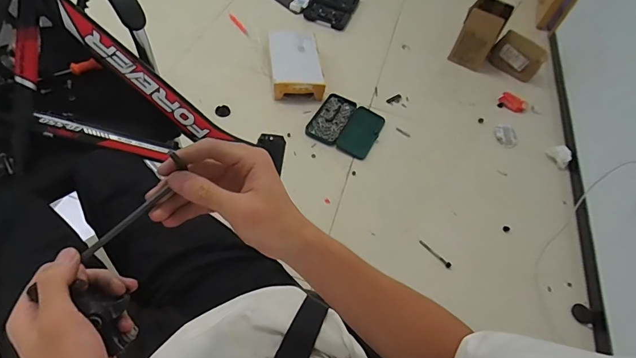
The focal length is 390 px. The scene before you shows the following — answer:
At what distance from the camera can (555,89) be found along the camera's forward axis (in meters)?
1.770

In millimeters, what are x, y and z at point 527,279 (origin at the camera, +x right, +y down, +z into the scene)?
(629, 305, 1217)

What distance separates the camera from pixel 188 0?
1804mm

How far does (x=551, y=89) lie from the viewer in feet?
5.778

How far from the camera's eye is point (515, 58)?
174.3cm

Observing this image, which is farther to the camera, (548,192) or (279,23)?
(279,23)

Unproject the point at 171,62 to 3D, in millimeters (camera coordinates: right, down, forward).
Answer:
(-588, -465, 1560)

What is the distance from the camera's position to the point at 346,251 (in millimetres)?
366

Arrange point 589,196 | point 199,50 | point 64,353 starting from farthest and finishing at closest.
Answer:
point 199,50, point 589,196, point 64,353

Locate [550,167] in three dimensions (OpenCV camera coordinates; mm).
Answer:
(875, -44, 1527)

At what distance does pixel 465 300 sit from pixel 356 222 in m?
0.384

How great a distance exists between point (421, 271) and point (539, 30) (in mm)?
1557

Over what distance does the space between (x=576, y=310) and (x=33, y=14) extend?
1.496 meters

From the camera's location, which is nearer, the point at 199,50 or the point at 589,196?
the point at 589,196

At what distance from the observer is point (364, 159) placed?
4.608 ft

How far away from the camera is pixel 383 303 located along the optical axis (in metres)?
0.373

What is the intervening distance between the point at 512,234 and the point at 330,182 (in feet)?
2.004

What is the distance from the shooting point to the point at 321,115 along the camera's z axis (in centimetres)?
149.4

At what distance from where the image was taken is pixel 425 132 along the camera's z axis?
4.943 ft

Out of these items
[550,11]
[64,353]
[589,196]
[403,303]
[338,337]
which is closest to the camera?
[64,353]

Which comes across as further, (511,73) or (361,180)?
(511,73)

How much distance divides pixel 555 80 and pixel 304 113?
1.158m

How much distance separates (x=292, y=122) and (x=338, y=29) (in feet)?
2.103
